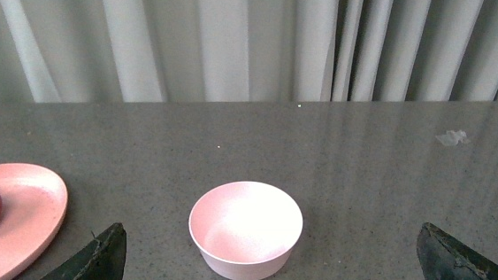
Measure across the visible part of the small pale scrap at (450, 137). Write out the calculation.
Real size ~ 5.6 cm
Opposite edges: (435, 137), (467, 137)
Size in pixels = 467 - 435 = 32 px
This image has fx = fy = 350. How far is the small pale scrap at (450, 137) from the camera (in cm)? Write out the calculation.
Depth = focal length * real size / size in pixels = 350 * 5.6 / 32 = 61.2 cm
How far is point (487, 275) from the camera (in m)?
0.076
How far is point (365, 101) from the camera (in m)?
0.728
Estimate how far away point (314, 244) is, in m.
0.407
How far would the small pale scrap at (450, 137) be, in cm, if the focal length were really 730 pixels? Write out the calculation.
Depth = focal length * real size / size in pixels = 730 * 5.6 / 32 = 127.7 cm
